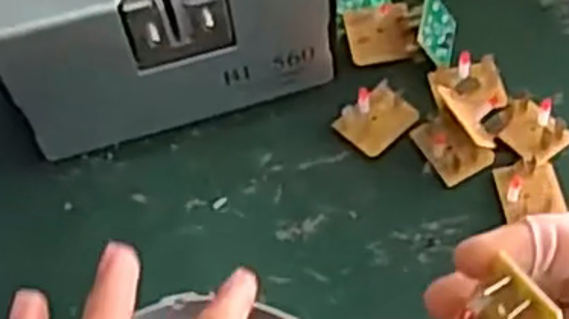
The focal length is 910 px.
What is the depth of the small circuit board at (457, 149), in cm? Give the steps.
Opposite edges: (431, 117), (473, 176)
Real size ≈ 3.0 cm
Size in pixels = √((473 − 431)² + (176 − 117)²) = 72 px
Distance = focal length × real size ÷ size in pixels = 910 × 3.0 ÷ 72 = 37.9 cm
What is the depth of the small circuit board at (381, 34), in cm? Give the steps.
Opposite edges: (342, 19), (419, 19)
Real size ≈ 3.4 cm
Size in pixels = 419 − 342 = 77 px
Distance = focal length × real size ÷ size in pixels = 910 × 3.4 ÷ 77 = 40.2 cm
